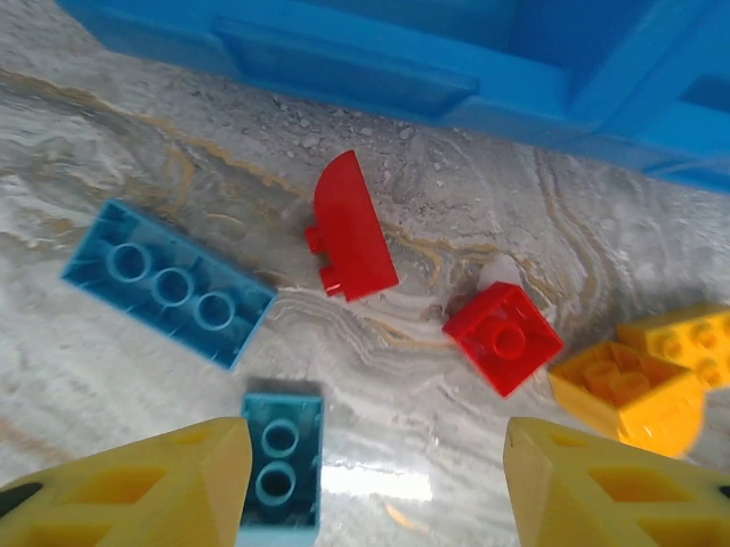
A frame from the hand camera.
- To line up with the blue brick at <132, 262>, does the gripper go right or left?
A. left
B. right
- A
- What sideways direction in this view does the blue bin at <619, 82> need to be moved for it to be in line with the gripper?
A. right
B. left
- B
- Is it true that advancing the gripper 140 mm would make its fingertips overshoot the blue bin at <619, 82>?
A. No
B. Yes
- B
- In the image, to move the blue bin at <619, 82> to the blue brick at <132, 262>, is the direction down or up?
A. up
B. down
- B
